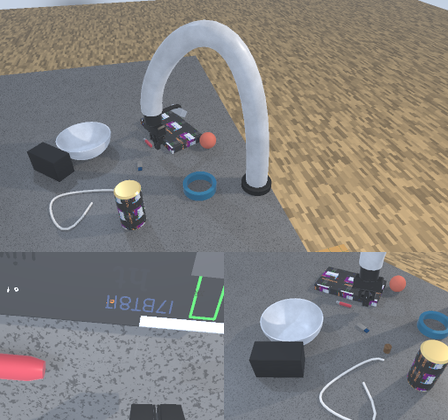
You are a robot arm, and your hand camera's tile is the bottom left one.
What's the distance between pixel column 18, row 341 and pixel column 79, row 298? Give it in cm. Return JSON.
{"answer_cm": 5.2}

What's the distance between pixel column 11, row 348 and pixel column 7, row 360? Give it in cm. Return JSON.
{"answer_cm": 0.7}

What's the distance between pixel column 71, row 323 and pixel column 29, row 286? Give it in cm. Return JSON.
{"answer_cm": 3.8}

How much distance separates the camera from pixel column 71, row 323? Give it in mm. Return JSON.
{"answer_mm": 132}

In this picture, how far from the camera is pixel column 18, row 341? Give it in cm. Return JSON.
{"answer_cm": 13.8}

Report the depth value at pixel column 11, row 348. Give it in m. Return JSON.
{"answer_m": 0.140}

